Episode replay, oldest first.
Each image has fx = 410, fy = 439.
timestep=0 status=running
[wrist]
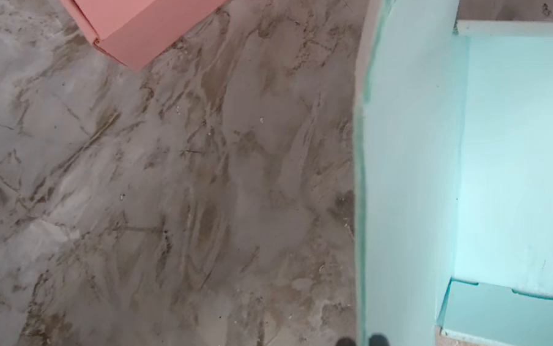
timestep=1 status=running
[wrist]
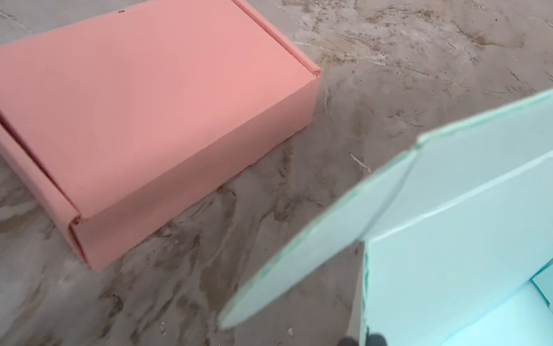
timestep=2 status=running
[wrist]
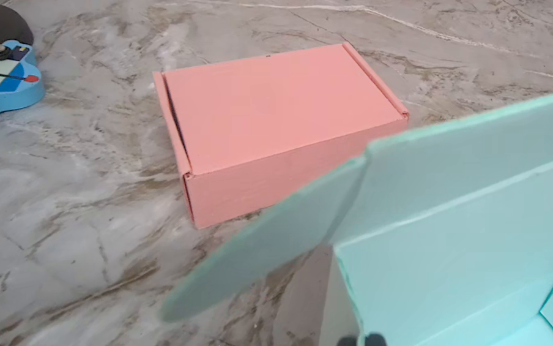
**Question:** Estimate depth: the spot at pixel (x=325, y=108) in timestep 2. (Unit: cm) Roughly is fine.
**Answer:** 28 cm, roughly.

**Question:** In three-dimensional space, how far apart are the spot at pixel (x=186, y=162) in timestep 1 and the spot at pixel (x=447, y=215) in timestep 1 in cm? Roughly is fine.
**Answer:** About 14 cm, straight-line.

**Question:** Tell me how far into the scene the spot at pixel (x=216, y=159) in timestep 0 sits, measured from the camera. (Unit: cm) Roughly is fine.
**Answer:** Its depth is about 29 cm.

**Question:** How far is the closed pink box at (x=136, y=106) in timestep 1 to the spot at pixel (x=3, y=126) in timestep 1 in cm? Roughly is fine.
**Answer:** I'd say 5 cm.

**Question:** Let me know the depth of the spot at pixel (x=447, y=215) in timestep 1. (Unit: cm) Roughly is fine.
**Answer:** Approximately 11 cm.

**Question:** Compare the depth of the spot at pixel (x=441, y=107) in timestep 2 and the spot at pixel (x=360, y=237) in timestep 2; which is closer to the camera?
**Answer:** The spot at pixel (x=360, y=237) in timestep 2, by the look of it.

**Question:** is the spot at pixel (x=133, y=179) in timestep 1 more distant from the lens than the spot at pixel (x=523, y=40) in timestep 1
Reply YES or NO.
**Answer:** NO.

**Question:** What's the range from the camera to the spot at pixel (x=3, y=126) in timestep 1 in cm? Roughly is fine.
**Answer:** 21 cm or so.

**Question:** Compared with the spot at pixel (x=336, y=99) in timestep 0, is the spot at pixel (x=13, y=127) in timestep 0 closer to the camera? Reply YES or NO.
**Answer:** NO.

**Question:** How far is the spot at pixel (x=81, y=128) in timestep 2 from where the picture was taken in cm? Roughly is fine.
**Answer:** 34 cm.

